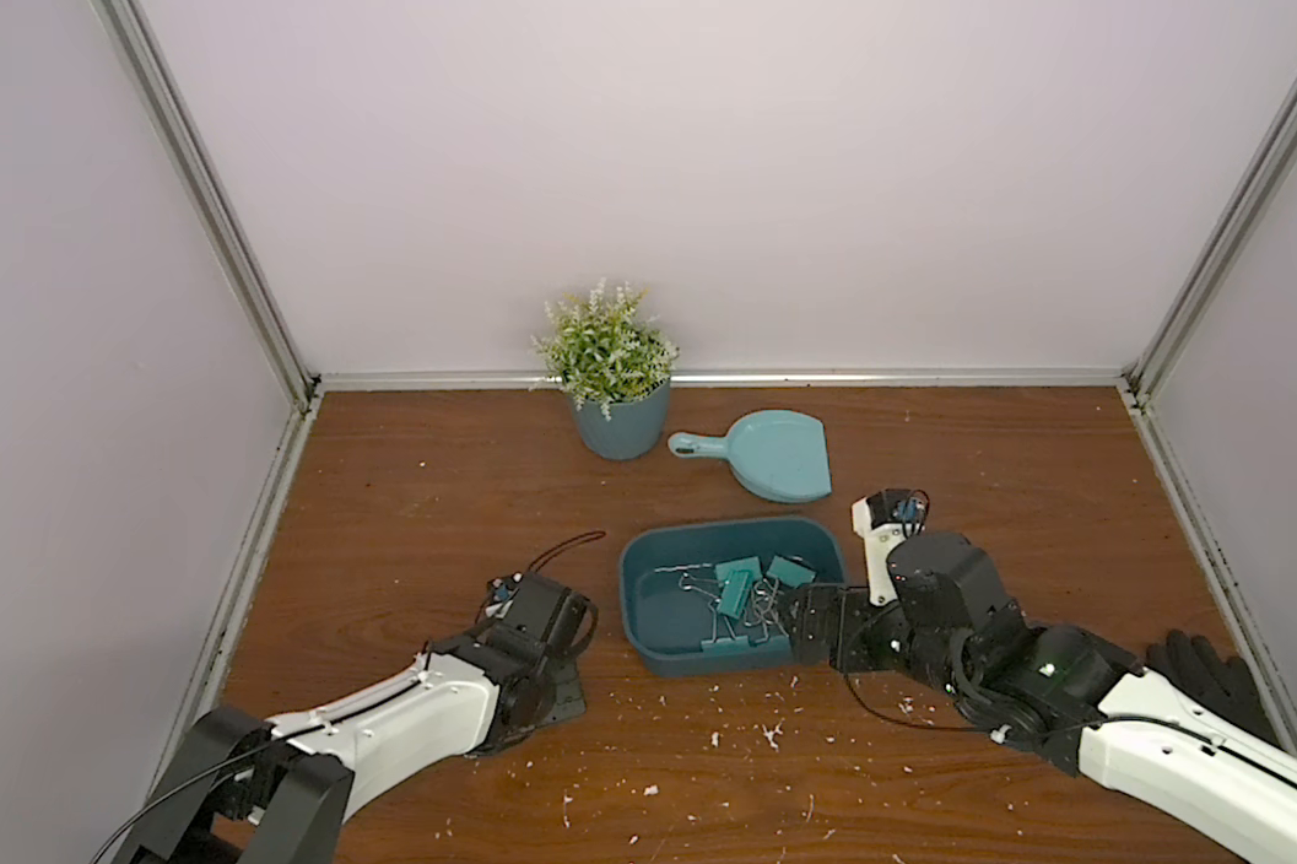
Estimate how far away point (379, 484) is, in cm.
113.8
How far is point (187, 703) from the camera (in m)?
0.997
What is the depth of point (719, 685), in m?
0.946
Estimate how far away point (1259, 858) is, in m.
0.478
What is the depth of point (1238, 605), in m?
1.062
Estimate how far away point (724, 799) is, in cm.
87.1
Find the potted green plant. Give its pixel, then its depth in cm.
(603, 346), 102.9 cm
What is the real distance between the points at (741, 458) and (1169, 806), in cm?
69.8
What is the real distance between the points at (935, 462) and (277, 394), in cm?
90.4
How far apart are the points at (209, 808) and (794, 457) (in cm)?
80.0
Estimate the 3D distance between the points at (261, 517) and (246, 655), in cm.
23.0
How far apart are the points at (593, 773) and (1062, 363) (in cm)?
85.9
